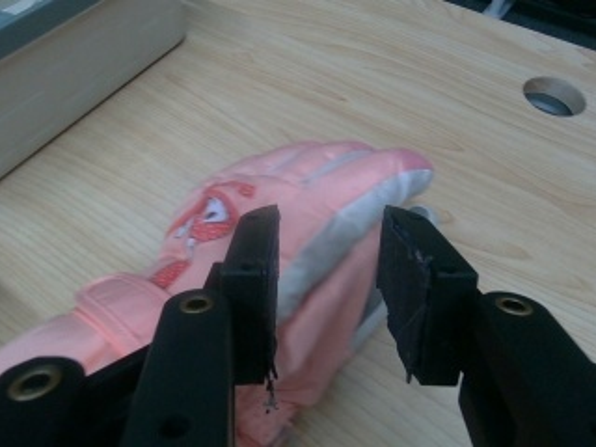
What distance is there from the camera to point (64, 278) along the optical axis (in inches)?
9.32

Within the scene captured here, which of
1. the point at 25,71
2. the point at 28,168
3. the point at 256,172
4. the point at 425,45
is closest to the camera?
the point at 256,172

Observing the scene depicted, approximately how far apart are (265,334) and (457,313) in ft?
0.12

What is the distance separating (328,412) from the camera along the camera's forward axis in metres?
0.20

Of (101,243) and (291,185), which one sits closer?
(291,185)

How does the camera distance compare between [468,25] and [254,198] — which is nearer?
[254,198]

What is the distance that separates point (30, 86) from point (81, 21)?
0.05 m

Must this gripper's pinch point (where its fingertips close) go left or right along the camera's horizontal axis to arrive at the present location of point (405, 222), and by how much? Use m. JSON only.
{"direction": "right", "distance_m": 0.019}

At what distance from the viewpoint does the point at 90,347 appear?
0.11 metres

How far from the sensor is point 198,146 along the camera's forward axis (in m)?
0.30

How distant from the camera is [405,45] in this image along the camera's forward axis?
0.37 m

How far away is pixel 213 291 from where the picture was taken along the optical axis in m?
0.07

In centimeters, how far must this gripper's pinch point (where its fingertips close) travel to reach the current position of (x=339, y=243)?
4.4

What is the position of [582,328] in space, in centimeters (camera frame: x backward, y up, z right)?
(-23.0, -5.9, 16.0)

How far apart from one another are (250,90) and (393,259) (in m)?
0.27

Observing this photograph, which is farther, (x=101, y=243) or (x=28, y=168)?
(x=28, y=168)

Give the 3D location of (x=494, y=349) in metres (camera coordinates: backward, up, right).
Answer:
(-0.063, -0.020, 0.031)

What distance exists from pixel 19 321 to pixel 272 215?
19.9 centimetres

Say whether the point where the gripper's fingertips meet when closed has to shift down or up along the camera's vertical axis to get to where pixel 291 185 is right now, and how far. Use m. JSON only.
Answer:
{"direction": "up", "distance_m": 0.022}

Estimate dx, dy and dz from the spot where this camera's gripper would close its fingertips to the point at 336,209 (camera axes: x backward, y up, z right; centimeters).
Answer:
(-4.5, 1.2, 0.8)

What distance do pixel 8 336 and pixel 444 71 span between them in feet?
1.22

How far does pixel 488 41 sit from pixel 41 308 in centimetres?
41.8

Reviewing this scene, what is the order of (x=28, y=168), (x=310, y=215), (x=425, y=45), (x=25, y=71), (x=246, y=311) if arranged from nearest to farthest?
(x=246, y=311)
(x=310, y=215)
(x=25, y=71)
(x=28, y=168)
(x=425, y=45)

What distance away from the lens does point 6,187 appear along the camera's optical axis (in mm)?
272

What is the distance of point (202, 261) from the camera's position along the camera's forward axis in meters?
0.14

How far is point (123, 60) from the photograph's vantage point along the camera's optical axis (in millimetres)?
313

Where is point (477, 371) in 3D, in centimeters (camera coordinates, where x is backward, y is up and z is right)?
(-7.2, -2.6, 3.2)
